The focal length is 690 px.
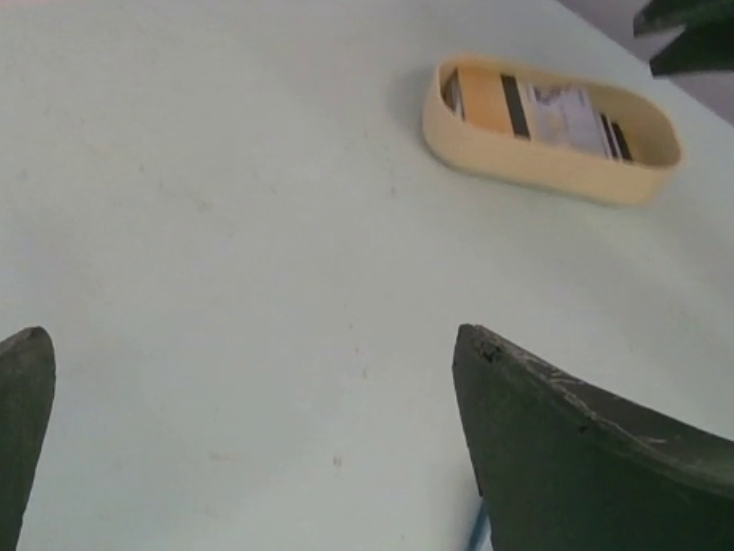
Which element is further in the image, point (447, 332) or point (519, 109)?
point (519, 109)

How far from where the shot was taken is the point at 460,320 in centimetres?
43.5

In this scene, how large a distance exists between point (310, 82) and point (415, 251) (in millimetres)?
188

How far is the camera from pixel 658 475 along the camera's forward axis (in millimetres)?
79

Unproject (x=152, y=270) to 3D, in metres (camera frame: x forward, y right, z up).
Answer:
(0.395, -0.128, 0.003)

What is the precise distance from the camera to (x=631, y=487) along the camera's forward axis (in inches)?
3.34

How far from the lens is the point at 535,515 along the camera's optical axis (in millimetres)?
112

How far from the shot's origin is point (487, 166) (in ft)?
1.697

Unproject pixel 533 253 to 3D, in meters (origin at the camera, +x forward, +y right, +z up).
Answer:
(0.494, 0.112, 0.016)

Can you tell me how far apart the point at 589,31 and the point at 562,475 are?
2.360 ft

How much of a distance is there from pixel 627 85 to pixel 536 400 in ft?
2.110

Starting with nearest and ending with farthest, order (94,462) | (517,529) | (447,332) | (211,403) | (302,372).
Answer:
(517,529) → (94,462) → (211,403) → (302,372) → (447,332)

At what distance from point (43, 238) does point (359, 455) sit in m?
0.223

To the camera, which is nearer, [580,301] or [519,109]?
[580,301]

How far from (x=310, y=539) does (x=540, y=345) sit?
0.634 ft

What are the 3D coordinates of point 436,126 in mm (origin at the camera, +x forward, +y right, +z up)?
(511, 48, 108)

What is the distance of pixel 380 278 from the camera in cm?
44.0

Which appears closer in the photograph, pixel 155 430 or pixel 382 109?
pixel 155 430

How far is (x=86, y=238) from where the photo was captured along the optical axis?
397mm

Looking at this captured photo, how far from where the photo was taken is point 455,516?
1.156 ft

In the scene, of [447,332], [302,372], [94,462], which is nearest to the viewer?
[94,462]

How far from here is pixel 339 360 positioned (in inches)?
15.42

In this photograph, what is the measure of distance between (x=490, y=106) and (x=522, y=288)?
15.0 centimetres
